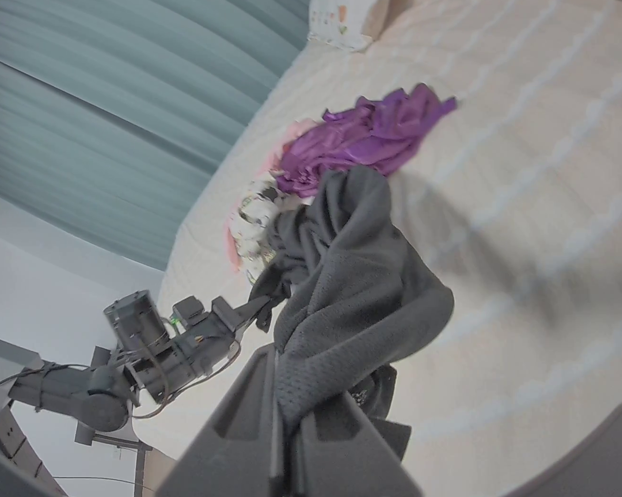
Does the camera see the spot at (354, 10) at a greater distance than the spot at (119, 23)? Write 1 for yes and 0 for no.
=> 0
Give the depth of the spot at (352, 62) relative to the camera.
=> approx. 52.0 centimeters
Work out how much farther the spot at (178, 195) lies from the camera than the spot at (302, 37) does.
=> approx. 78.2 centimeters
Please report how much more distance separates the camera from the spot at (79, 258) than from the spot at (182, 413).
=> approx. 146.1 centimeters
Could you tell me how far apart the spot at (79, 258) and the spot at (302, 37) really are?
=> approx. 305.8 centimeters
